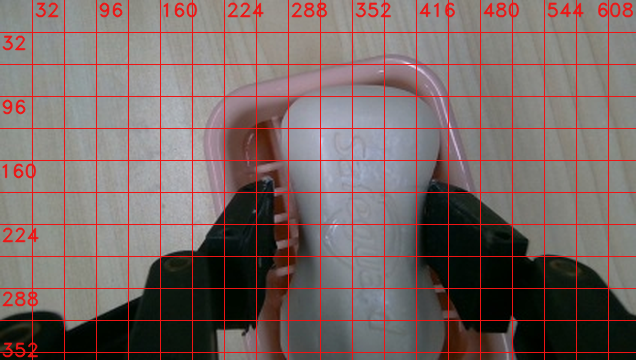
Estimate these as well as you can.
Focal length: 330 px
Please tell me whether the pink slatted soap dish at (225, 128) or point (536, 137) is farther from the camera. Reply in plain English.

Of the pink slatted soap dish at (225, 128) and point (536, 137), the camera is farther from point (536, 137).

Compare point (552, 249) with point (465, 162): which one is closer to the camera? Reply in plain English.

Looking at point (552, 249) and point (465, 162), the camera sits closer to point (465, 162).

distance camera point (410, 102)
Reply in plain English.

From the lens, point (410, 102) is about 9.9 centimetres away.

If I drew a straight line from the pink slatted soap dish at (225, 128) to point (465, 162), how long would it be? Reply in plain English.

The vector from the pink slatted soap dish at (225, 128) to point (465, 162) has a length of 8.2 centimetres.

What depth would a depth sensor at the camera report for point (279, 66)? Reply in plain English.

Seen from the camera, point (279, 66) lies at a depth of 14.4 centimetres.

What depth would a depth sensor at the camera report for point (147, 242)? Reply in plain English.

The range from the camera to point (147, 242) is 13.8 centimetres.

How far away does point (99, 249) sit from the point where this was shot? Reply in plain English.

Point (99, 249) appears at a camera distance of 13.8 centimetres.

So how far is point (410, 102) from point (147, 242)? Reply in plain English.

distance from point (410, 102) to point (147, 242) is roughly 11.9 centimetres

